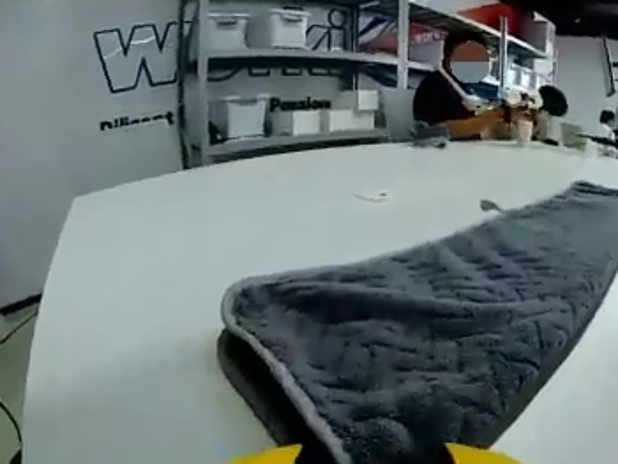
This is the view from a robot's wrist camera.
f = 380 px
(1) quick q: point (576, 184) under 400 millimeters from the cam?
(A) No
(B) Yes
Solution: (A)
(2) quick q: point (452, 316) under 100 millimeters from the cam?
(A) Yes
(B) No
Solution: (B)
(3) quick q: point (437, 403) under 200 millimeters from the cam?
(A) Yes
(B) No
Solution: (A)
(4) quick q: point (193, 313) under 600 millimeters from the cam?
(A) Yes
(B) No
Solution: (A)
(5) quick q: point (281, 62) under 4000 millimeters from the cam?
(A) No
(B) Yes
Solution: (B)
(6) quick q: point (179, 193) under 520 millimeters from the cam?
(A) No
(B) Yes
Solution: (A)
